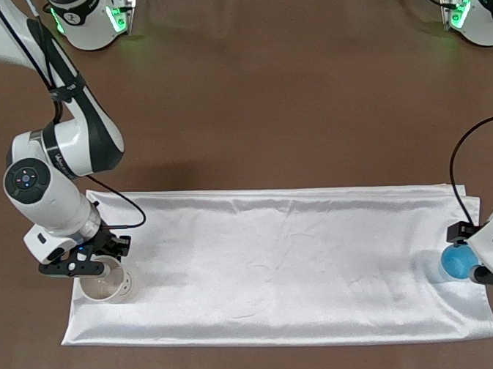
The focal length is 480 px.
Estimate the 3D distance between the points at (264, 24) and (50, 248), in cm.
79.4
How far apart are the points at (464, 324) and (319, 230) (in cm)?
35.8
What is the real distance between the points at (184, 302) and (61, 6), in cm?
75.4
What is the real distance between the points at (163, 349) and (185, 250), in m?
0.21
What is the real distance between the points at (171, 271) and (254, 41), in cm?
62.9
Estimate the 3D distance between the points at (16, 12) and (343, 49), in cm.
78.7
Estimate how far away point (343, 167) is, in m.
1.14
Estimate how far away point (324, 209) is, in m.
1.10
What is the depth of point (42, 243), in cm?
82.1
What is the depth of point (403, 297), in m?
1.03
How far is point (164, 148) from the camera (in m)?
1.18
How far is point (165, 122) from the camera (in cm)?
120.2
